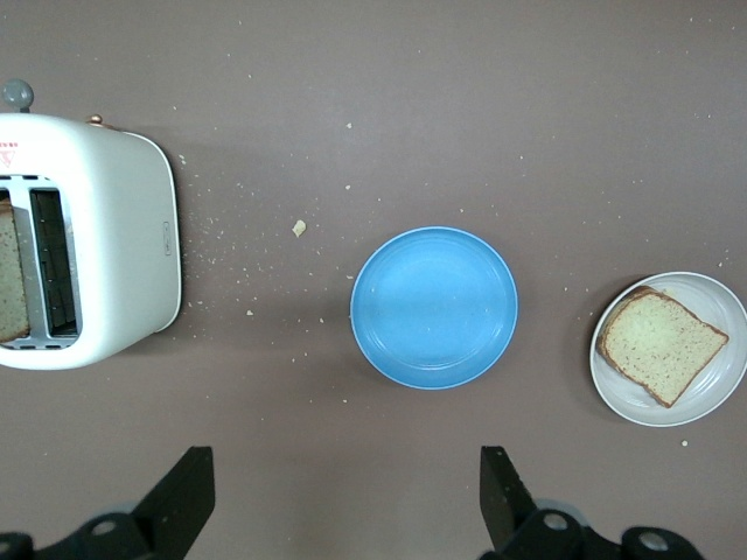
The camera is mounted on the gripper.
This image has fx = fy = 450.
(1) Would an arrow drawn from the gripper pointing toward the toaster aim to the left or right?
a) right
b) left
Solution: b)
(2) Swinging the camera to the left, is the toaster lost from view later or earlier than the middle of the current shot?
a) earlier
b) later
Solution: b)
